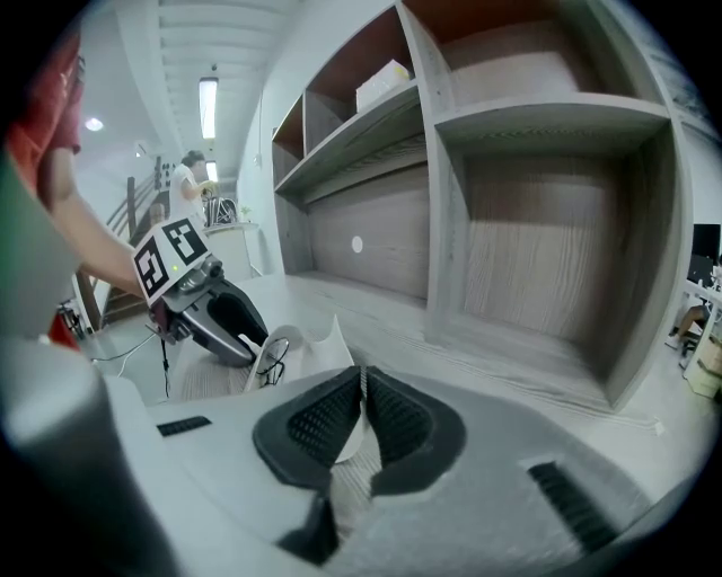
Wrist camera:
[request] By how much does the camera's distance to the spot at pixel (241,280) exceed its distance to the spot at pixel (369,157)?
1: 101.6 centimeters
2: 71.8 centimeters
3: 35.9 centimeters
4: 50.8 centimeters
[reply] 1
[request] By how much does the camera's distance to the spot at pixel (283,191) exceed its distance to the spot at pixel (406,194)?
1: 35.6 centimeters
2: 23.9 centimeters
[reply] 2
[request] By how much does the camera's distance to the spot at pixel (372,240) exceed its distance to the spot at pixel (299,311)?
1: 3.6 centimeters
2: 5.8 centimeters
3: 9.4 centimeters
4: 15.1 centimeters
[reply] 3
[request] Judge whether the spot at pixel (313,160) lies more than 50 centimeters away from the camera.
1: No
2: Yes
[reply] 1
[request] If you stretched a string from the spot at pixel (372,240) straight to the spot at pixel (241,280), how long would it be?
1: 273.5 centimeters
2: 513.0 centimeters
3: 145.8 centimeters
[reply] 3
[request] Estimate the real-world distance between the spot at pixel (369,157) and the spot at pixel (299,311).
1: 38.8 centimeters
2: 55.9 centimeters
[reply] 1
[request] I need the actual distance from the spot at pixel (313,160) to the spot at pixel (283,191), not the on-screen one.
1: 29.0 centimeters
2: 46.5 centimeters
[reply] 1
